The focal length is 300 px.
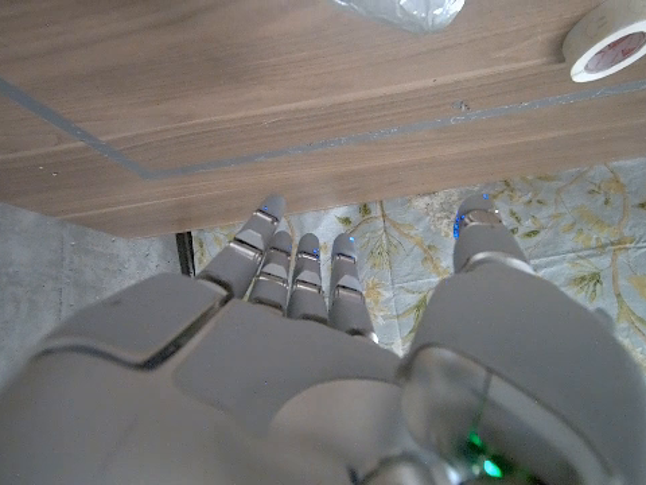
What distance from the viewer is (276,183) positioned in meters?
0.498

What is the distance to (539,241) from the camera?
54.8cm

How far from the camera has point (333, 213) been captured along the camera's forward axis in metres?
0.666

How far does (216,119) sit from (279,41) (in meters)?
0.118

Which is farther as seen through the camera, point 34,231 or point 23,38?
point 34,231

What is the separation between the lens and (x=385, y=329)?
58.6 centimetres

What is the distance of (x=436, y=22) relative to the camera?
0.185 meters

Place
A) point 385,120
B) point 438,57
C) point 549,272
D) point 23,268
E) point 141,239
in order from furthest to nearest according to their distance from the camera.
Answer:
point 141,239 → point 549,272 → point 23,268 → point 385,120 → point 438,57

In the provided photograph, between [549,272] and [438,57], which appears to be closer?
[438,57]

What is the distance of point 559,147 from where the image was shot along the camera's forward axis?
0.493 metres

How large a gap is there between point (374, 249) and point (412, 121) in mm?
290

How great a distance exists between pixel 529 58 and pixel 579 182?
40.9 centimetres

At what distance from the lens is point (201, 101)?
1.002 ft

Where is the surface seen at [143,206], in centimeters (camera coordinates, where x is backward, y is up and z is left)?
(-52.1, 5.4, 30.0)

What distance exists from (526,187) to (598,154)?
124mm

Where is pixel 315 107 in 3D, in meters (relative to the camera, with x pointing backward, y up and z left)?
(-0.332, 0.136, 0.007)

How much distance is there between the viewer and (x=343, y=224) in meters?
0.655

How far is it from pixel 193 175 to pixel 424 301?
452 mm

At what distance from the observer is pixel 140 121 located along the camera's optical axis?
0.324m

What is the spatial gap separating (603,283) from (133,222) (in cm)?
86.3

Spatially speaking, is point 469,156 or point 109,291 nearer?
point 469,156

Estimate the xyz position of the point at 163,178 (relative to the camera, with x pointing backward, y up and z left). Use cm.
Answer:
(-44.1, 8.3, 22.5)

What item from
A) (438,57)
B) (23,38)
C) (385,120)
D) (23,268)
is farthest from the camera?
(23,268)
